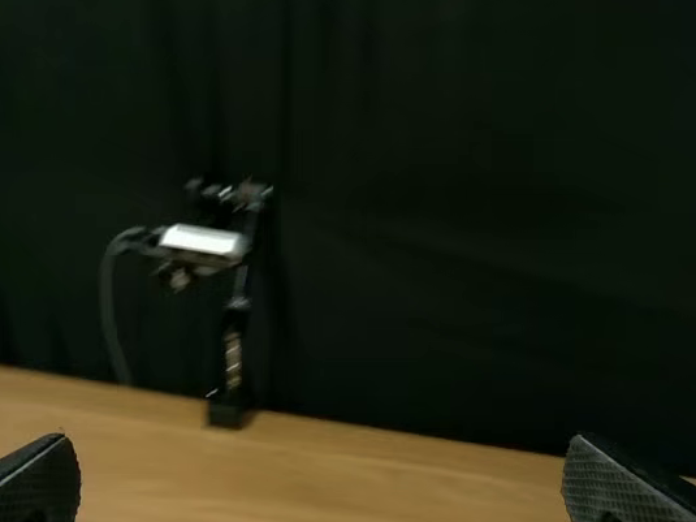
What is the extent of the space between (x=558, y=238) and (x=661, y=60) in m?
0.213

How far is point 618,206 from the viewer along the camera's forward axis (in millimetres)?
607

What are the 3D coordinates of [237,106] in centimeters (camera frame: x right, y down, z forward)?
(-14.2, -19.8, 64.6)

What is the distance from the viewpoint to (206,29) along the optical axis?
0.621 meters

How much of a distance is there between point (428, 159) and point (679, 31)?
0.280 meters

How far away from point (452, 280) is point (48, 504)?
2.029 ft

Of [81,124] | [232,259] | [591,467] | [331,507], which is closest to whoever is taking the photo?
[591,467]

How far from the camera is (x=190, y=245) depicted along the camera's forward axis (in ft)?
1.618

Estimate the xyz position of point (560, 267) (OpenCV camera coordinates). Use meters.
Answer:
(0.262, 0.009, 0.641)

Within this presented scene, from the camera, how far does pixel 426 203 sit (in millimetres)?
646

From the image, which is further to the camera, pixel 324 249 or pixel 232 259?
pixel 324 249

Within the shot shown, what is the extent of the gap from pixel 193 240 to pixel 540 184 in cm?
40.6

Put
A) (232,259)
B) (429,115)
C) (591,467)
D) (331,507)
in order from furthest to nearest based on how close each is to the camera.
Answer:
(429,115)
(331,507)
(232,259)
(591,467)

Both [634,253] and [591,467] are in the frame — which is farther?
[634,253]

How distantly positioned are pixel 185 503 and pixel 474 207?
1.564ft

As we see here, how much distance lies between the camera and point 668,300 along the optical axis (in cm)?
63.0

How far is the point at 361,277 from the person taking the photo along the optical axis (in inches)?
27.24

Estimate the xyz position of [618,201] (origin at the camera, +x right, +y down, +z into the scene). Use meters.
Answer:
(0.314, -0.069, 0.606)

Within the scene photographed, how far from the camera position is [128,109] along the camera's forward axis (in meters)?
0.668

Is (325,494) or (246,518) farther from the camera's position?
(325,494)

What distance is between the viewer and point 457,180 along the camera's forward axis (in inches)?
24.85

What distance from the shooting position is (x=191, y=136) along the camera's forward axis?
2.187 feet

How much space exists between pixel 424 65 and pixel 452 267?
0.816 ft
